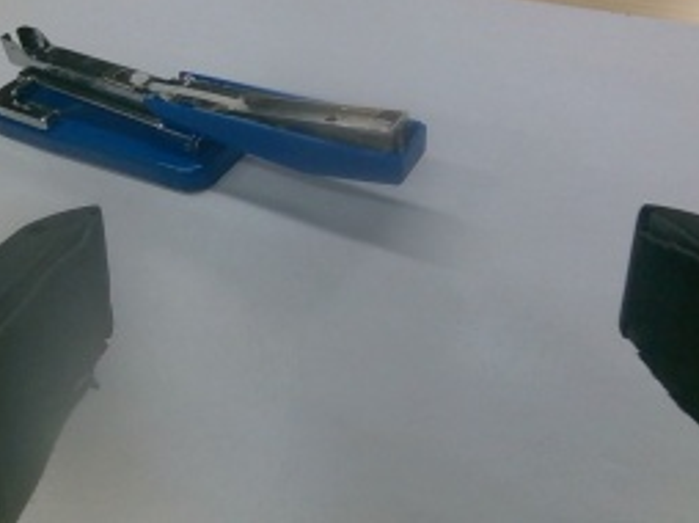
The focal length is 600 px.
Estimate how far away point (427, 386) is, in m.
0.17
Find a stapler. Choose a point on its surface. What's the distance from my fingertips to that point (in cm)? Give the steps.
Where the fingertips would meet: pixel (360, 226), depth ≈ 11.2 cm
Stapler: pixel (166, 130), depth ≈ 24.7 cm
Ahead = object depth − fingertip depth = 24.7 − 11.2 = 13.5 cm
Right of the fingertips ≈ -6.9 cm
Down from the fingertips ≈ -3.2 cm
Straight-line distance = √(ahead² + right² + down²) = √(13.5² + (-6.9)² + (-3.2)²) = 15.5 cm
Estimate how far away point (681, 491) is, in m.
0.14
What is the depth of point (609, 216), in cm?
21.3
